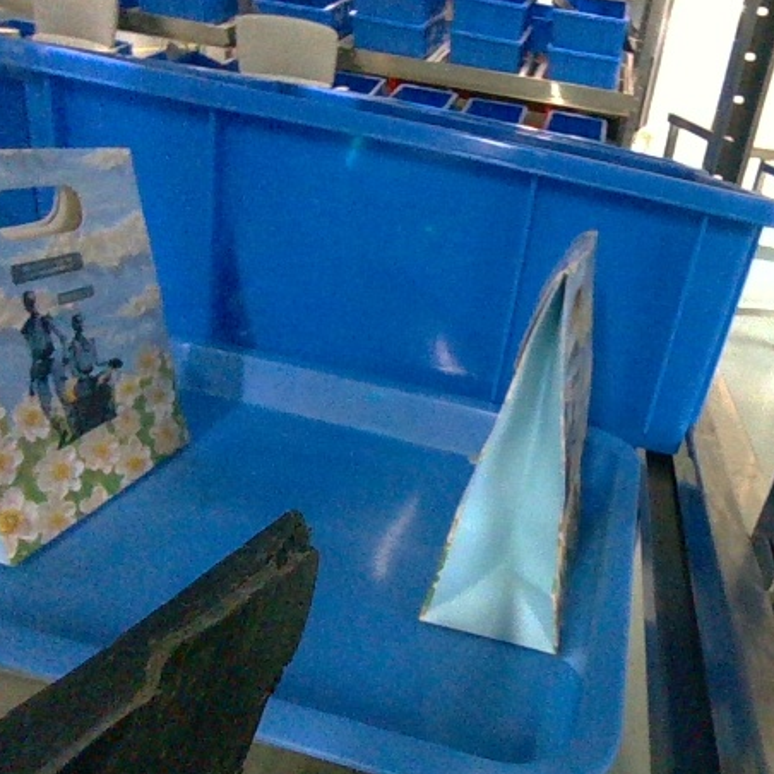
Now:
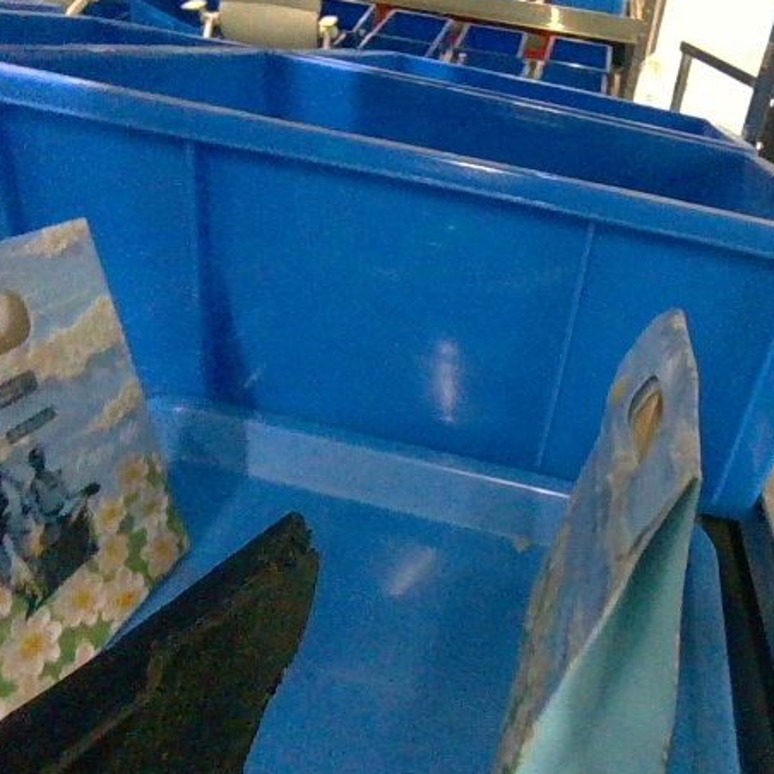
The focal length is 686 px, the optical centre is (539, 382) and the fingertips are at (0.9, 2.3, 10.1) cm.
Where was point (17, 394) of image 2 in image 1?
[68, 268]
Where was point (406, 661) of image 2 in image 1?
[375, 543]
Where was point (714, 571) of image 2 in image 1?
[637, 472]
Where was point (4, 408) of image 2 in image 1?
[58, 275]
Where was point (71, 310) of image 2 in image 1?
[113, 215]
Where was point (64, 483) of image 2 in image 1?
[95, 351]
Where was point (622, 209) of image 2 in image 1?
[557, 166]
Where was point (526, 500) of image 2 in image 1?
[481, 424]
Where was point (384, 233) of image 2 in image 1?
[367, 192]
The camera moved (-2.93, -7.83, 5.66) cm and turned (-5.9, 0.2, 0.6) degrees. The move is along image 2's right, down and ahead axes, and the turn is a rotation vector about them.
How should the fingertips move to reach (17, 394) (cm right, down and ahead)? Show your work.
Same point in image 1: (68, 268)
Lens distortion: small
Without the rotation = (68, 268) rotated by (5.9, -0.2, -0.6) degrees = (52, 199)
Disparity in y = 199 - 394 = -195 px
Pixels from centre = 199 - 382 = -183 px
Depth = (focal length * move down - pixels from centre * move ahead) / disparity = (686 * (-7.83) - (-183) * 5.66) / (-195) = (-5371.38 - (-1035.78)) / (-195) = -4335.6 / (-195) = 22.2 cm
Right of the camera: about -17.1 cm
Down from the camera: about 0.4 cm
From the fingertips = (right, down, depth) - fingertips = (-17.1, 0.4, 22.2) - (0.9, 2.3, 10.1) = (-18.0, -1.9, 12.1) cm
Between the fingers? no
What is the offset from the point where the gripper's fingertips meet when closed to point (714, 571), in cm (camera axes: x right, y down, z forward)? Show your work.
Same point in image 1: (637, 472)
Lens distortion: small
Without the rotation = (637, 472) rotated by (5.9, -0.2, -0.6) degrees = (634, 400)
Disparity in y = 400 - 571 = -171 px
Pixels from centre = 400 - 382 = 18 px
Depth = (focal length * move down - pixels from centre * move ahead) / disparity = (686 * (-7.83) - 18 * 5.66) / (-171) = (-5371.38 - 101.88) / (-171) = -5473.26 / (-171) = 32.0 cm
Right of the camera = (x - centre x) * depth / focal length = (714 - 539) * 32.0 / 686 = 8.2 cm
Down from the camera = (y - centre y) * depth / focal length = (571 - 382) * 32.0 / 686 = 8.8 cm
From the fingertips = (right, down, depth) - fingertips = (8.2, 8.8, 32.0) - (0.9, 2.3, 10.1) = (7.3, 6.5, 21.9) cm
Between the fingers? no
